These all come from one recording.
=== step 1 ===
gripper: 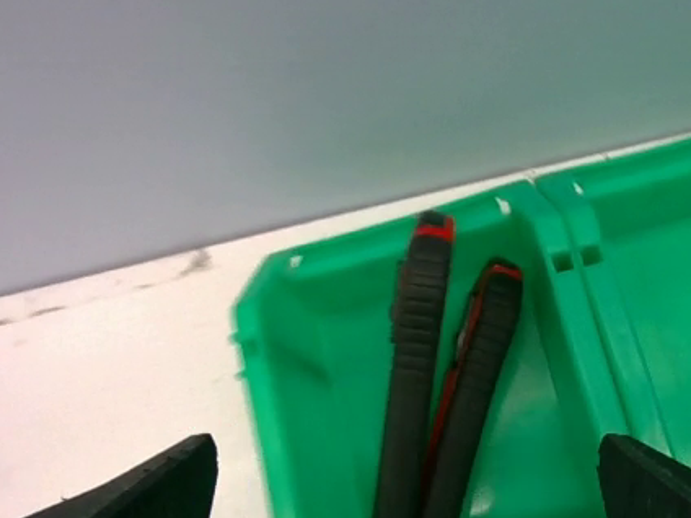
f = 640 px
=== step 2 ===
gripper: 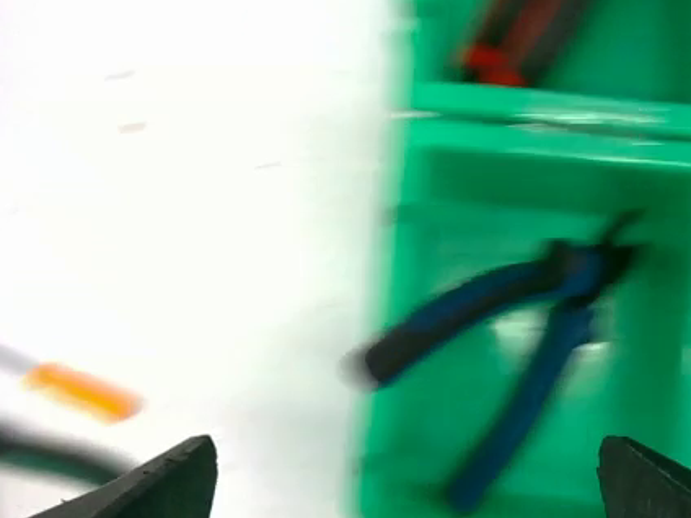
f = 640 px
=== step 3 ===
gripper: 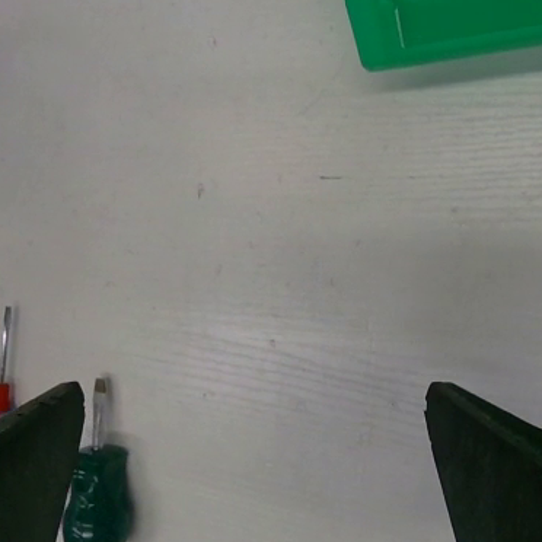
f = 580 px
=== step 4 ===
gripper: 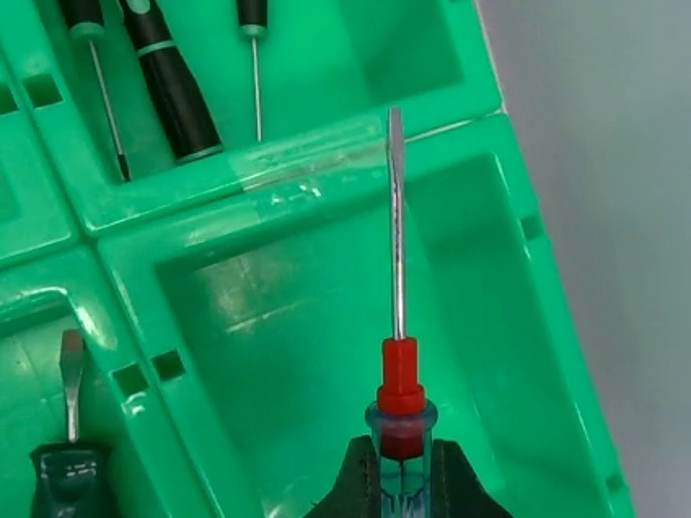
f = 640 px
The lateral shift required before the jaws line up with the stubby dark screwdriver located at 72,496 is 10.7 centimeters left.
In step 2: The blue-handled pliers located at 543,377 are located 14.7 centimeters from the end effector's fingertips.
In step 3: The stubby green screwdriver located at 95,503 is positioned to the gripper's left.
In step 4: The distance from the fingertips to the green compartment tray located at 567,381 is 7.9 centimeters.
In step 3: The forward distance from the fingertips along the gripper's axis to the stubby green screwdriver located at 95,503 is 3.8 centimeters.
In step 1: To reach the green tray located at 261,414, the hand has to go left.
